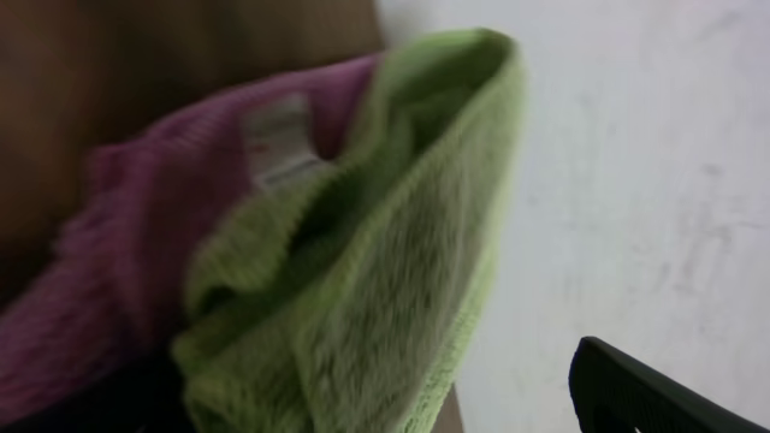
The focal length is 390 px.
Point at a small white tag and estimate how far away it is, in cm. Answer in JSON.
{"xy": [279, 128], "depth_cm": 9.7}
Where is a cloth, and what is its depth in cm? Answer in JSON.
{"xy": [94, 314], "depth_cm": 7.9}
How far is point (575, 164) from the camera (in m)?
0.217
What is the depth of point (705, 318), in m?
0.233
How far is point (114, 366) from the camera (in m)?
0.081
